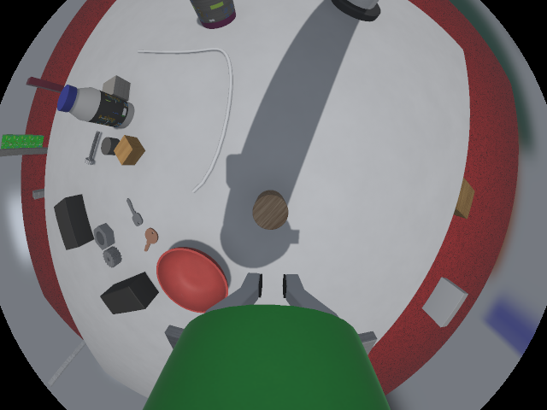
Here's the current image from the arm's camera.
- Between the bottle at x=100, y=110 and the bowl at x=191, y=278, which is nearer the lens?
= bottle
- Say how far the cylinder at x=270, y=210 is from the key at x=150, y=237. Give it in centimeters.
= 18.7
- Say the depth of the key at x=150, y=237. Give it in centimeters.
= 21.9
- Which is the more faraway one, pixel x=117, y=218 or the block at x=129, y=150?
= pixel x=117, y=218
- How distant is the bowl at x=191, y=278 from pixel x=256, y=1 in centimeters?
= 45.1
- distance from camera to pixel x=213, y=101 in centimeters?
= 19.2
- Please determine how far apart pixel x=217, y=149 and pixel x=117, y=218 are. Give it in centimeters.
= 20.6
